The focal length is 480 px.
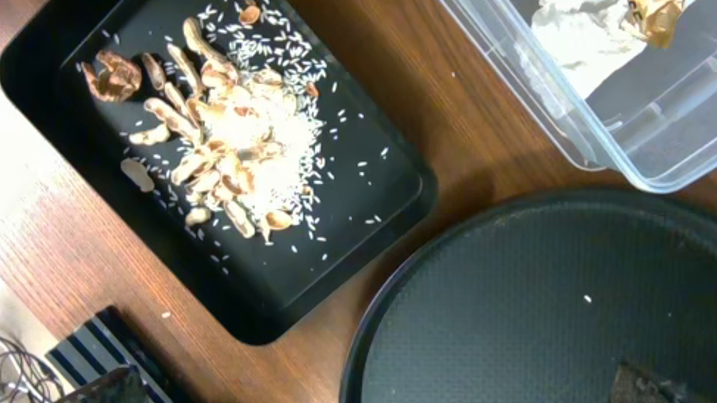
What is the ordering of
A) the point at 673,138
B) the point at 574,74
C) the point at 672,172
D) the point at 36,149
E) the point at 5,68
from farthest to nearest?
the point at 36,149 > the point at 5,68 > the point at 574,74 > the point at 673,138 > the point at 672,172

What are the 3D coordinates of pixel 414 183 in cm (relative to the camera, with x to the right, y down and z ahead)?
(4.2, -1.3, 35.5)

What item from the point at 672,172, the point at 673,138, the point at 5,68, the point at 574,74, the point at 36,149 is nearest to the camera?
the point at 672,172

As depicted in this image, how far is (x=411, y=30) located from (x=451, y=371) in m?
0.263

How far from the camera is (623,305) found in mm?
352

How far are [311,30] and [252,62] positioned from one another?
0.174 feet

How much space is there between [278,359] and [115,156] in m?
0.204

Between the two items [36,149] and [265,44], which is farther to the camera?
[36,149]

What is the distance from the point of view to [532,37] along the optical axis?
0.238 m

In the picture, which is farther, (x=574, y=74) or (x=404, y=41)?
(x=404, y=41)

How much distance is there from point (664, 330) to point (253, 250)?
32.4cm

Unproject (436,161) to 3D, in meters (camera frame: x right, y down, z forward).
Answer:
(0.058, -0.030, 0.355)

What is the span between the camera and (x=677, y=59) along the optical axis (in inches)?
12.67

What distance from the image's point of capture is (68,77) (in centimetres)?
37.2

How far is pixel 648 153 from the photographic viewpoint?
28.4 centimetres

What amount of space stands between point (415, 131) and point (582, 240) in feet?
0.487

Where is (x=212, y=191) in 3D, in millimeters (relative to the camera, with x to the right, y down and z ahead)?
(-111, -7, 372)

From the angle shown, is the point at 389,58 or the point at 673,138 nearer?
the point at 673,138

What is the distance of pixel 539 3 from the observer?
0.306 meters

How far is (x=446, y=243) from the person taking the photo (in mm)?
353

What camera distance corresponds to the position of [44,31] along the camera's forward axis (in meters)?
0.344

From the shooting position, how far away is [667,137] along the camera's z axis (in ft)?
0.979

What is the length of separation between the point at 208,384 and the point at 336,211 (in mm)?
185
